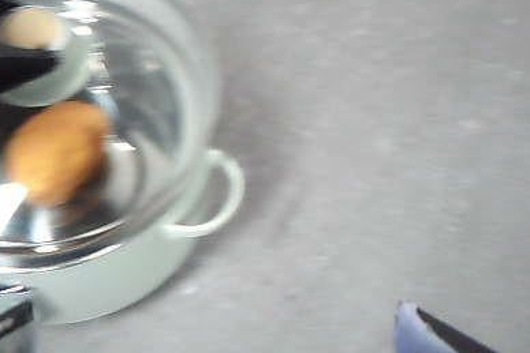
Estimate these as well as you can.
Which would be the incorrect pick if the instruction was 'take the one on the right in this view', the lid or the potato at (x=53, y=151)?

the potato

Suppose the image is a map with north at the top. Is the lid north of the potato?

yes

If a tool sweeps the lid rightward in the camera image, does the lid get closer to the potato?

no

